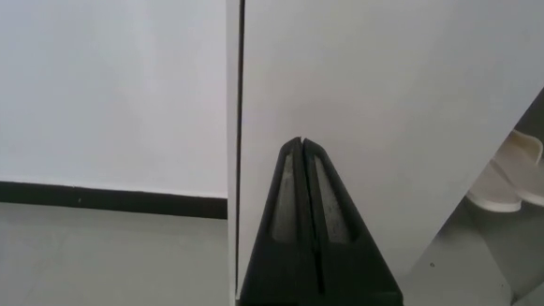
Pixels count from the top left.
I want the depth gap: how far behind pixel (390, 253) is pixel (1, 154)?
26.4cm
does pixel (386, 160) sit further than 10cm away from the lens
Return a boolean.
true
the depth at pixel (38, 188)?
67.2cm
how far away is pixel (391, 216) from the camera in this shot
31.6cm
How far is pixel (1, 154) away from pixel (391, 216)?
74.2cm
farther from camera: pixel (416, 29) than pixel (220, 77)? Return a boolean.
false
